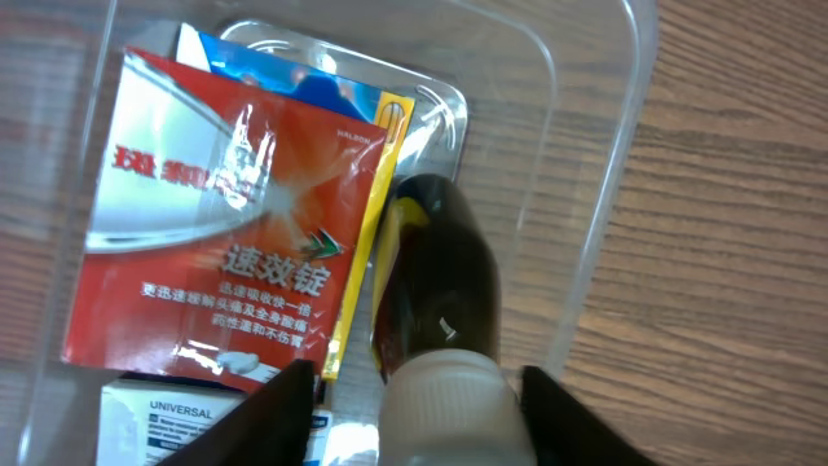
How far must you still advance to be level with the container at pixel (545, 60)? (in cm) Answer: The container is 14.2 cm ahead.
how far should the hand go to the side and up or down to be in front of the container
(in cm) Answer: Move 6.2 cm to the right and 5.9 cm up.
Quick one: fingertip distance to the white cap? (in cm) Answer: 2.6 cm, roughly.
